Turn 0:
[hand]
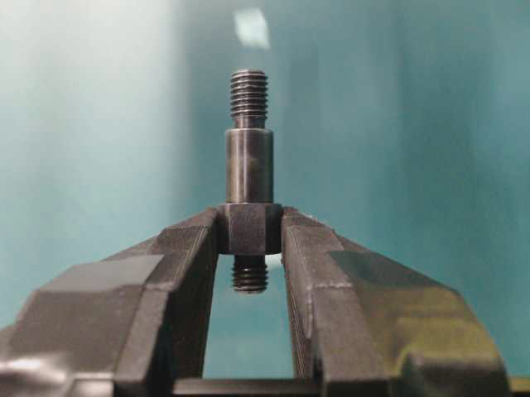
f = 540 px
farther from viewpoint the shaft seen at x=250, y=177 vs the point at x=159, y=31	point at x=159, y=31
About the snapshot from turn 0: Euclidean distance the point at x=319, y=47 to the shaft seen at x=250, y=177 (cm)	9.4
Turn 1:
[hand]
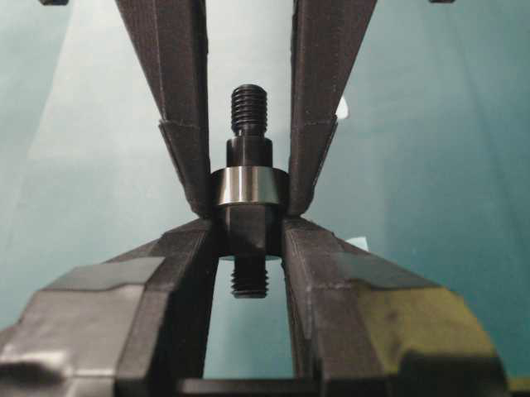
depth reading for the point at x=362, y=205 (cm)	25.2
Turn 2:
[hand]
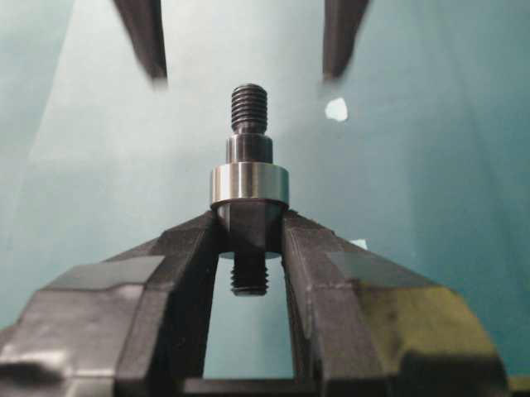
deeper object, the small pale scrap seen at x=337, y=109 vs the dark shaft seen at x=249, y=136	small pale scrap
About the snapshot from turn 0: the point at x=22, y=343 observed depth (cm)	6.7
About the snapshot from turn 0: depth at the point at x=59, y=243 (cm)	20.6
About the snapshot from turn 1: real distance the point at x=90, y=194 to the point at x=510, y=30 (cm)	24.0
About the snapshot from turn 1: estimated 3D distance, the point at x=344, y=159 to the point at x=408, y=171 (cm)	3.1
